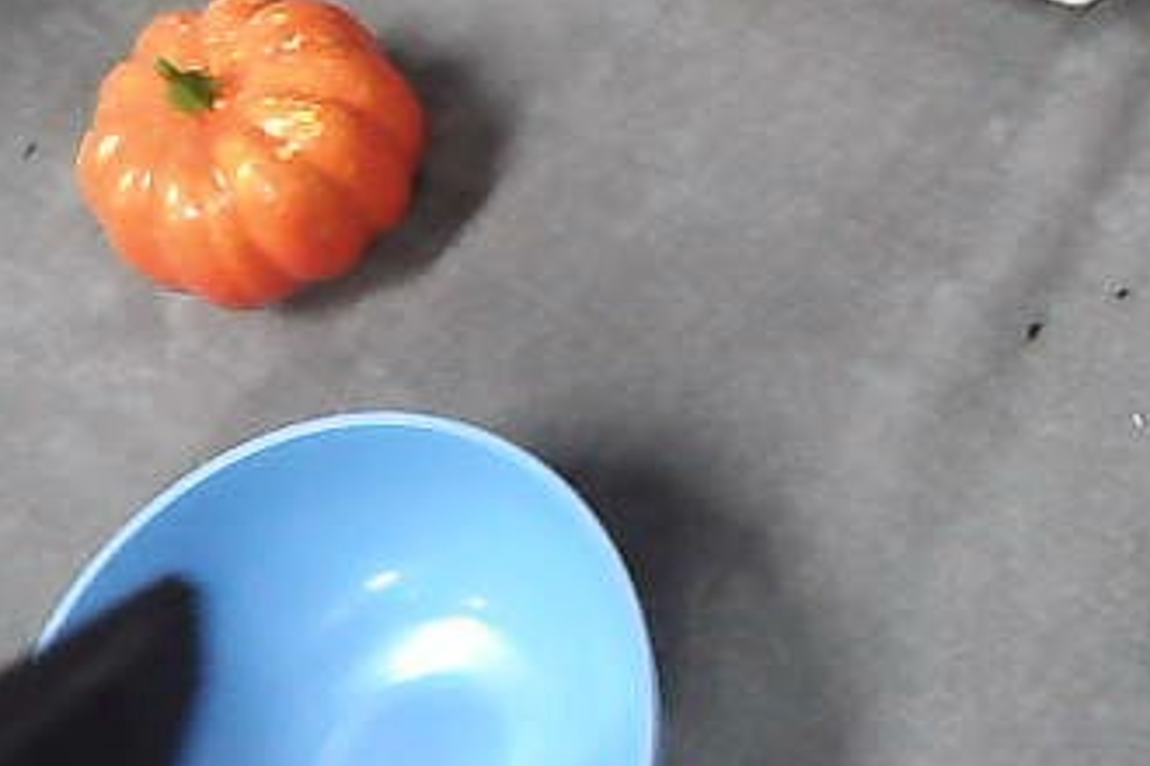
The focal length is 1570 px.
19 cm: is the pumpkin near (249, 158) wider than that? no
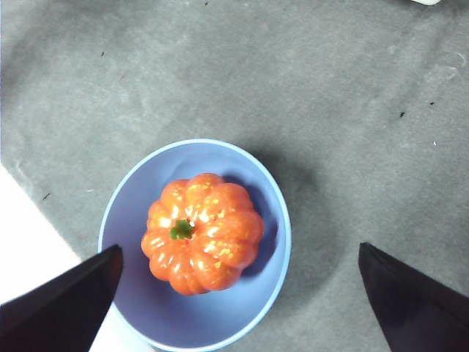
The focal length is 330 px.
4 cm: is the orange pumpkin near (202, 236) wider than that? yes
